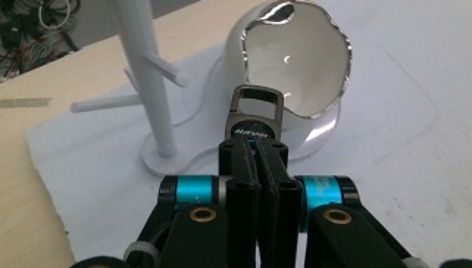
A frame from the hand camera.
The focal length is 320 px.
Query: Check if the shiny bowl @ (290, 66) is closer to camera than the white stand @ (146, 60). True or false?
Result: false
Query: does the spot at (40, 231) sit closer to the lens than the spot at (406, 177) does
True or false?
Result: true
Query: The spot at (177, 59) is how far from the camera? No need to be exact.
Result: It's roughly 42cm from the lens.
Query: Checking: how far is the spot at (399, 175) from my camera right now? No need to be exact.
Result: 39cm.
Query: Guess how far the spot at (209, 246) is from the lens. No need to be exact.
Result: About 6cm.
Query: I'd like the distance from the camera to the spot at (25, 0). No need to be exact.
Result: The camera is 120cm from the spot at (25, 0).
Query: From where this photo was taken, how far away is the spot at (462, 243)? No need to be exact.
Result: It's roughly 36cm from the lens.
